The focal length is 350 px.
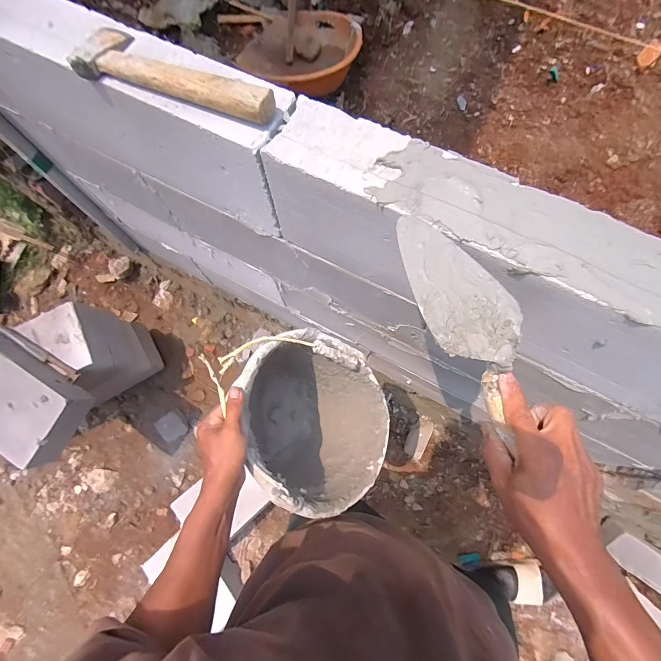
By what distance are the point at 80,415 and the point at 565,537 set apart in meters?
1.078

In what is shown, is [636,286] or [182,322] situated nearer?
[636,286]

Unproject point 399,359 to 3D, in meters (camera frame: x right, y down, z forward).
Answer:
(0.179, 0.075, 0.901)

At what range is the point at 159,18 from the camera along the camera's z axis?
1307 millimetres

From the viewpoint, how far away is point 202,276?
1182 mm

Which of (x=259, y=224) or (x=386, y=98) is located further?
(x=386, y=98)

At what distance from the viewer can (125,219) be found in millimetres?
1014

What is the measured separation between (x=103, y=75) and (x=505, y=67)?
51.66 inches

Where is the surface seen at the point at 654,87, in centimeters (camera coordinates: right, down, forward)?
(98.4, -73.7, 106.2)

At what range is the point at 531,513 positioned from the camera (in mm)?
284

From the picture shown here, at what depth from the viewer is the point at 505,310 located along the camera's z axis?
32.4 centimetres

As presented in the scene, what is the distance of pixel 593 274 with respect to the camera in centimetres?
35.1

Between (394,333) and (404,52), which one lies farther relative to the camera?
(404,52)

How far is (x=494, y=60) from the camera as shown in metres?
1.225

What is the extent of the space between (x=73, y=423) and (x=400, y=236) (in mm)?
1009

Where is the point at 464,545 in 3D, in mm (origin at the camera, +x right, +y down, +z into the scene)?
(409, 656, 1070)

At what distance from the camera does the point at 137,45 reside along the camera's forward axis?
1.536 ft

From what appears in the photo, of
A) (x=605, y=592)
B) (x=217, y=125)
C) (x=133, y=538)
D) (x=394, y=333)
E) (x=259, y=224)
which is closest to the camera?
(x=605, y=592)

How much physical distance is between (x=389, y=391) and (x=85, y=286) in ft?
4.374

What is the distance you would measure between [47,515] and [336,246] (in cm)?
150.5

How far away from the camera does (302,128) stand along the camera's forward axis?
425mm

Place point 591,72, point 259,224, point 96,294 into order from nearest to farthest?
1. point 259,224
2. point 591,72
3. point 96,294

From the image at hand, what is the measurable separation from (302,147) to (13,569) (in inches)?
68.21
